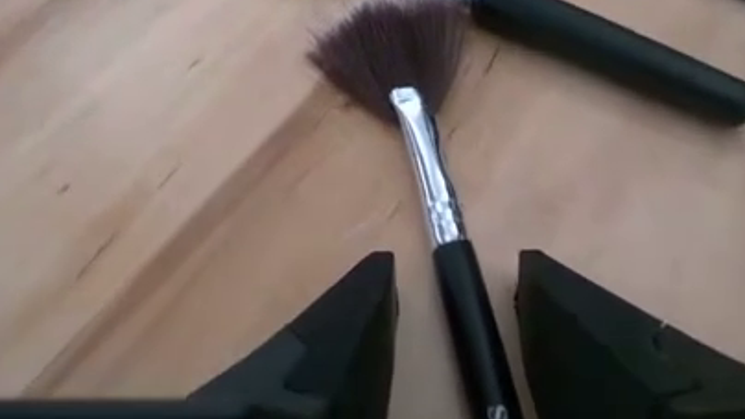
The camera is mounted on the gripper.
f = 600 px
### In this camera frame, is the thicker powder brush at (x=509, y=0) above or below where the gripper is pointing, i.e. should it move up or down? Return JSON.
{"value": "up"}

### Still short of the thicker powder brush at (x=509, y=0) after the jaws advance 7 centimetres straight ahead? Return JSON.
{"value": false}

### Is the gripper to the left of the thicker powder brush at (x=509, y=0) in the image? Return JSON.
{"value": true}

